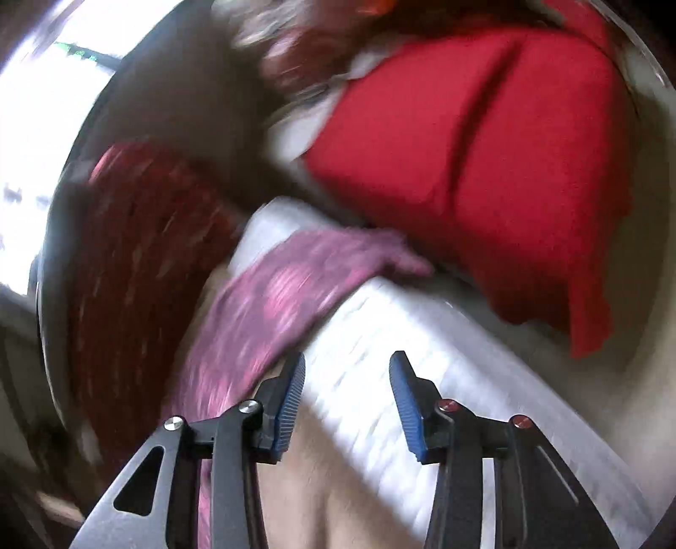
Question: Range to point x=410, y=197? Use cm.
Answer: It's 22.1cm away.

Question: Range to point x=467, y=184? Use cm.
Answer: It's 17.8cm away.

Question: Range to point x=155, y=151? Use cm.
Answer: It's 38.4cm away.

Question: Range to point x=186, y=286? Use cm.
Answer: It's 44.9cm away.

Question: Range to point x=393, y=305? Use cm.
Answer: It's 19.2cm away.

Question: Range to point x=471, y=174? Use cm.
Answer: It's 17.5cm away.

